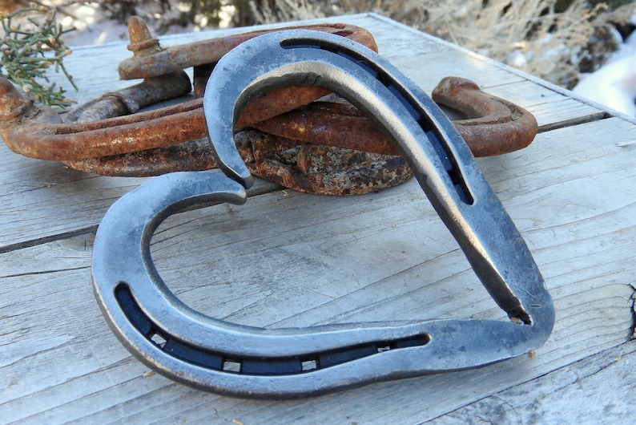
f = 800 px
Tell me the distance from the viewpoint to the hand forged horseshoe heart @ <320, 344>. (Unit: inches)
8.4 in
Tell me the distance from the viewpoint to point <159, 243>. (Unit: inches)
10.4 in
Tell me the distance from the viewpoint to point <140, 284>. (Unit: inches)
8.6 in
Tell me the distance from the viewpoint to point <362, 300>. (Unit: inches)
9.6 in
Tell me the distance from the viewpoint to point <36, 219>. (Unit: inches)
11.0 in
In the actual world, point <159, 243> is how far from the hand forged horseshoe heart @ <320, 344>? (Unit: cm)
7.7 cm
